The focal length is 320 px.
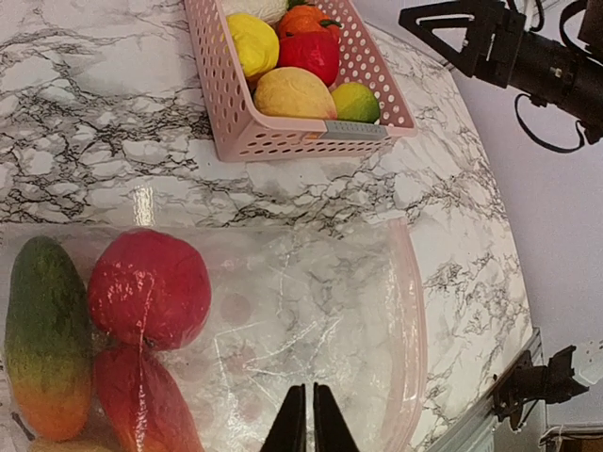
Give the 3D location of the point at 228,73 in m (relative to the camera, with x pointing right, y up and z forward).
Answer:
(-0.062, 0.125, 0.225)

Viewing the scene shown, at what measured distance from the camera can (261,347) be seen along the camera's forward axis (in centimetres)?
24.8

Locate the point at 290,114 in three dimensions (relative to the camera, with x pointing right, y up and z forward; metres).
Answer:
(-0.014, 0.098, 0.252)

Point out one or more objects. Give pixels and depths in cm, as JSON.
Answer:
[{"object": "red round fruit", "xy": [149, 287], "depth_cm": 14.8}, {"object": "green-orange mango", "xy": [47, 339], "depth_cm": 12.1}]

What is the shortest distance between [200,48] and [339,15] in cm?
21.1

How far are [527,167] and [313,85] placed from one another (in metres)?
0.630

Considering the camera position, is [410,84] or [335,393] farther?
[410,84]

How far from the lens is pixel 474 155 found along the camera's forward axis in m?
0.614

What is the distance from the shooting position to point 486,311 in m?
0.468

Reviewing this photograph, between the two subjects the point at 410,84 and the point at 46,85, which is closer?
the point at 46,85

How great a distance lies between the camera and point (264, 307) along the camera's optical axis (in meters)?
0.259

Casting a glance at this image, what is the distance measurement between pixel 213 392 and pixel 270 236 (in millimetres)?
141

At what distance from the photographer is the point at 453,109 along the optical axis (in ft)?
2.065

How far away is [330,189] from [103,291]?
249mm

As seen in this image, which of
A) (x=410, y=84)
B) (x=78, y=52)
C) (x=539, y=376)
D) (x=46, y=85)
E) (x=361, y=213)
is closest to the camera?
(x=46, y=85)

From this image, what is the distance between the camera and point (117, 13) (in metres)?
0.247

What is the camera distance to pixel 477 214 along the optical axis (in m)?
0.537

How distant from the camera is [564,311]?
0.553 m
